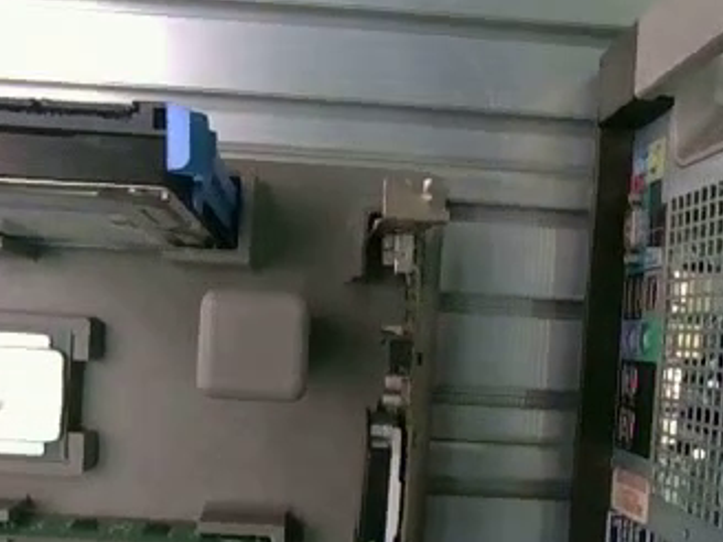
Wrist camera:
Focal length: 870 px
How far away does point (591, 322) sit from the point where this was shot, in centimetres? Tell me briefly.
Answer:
The distance between the lens and point (591, 322) is 36.5 cm.
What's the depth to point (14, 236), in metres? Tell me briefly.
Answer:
The estimated depth of point (14, 236) from the camera is 0.336 m.
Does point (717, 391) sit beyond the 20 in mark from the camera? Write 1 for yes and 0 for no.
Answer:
0
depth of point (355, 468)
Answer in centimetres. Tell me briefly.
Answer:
Measured from the camera, point (355, 468) is 36.6 cm away.
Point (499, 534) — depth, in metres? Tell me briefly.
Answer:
The camera sees point (499, 534) at a depth of 0.373 m.
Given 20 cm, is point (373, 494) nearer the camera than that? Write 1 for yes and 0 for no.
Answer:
0
